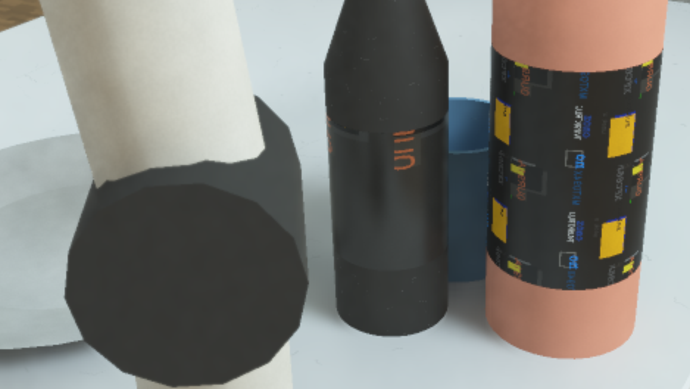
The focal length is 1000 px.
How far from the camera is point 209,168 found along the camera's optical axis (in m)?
0.269

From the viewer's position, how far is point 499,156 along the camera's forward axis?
0.469 m

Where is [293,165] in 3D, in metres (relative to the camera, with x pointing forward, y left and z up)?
(0.317, 0.016, 0.009)

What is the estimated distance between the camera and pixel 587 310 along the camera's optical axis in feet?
1.581

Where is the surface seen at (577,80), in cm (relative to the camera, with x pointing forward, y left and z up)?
(42.6, -9.9, 4.9)

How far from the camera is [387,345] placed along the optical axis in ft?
1.673

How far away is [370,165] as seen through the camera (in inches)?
18.55

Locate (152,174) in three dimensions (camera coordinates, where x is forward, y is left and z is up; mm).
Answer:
(266, 52, 5)

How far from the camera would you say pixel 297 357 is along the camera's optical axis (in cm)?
50.4

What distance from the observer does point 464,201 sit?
533 millimetres

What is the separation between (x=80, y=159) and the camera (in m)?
0.689

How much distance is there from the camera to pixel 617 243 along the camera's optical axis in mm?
469
